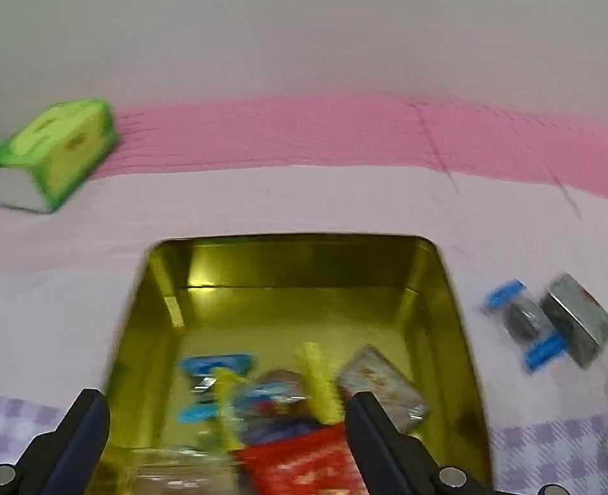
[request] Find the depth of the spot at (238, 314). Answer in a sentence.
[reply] It's roughly 0.247m from the lens.
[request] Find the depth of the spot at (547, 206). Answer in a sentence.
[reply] It's roughly 0.339m from the lens.
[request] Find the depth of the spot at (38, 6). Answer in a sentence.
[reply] It's roughly 0.340m from the lens.
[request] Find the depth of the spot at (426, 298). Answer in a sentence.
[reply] It's roughly 0.240m from the lens.
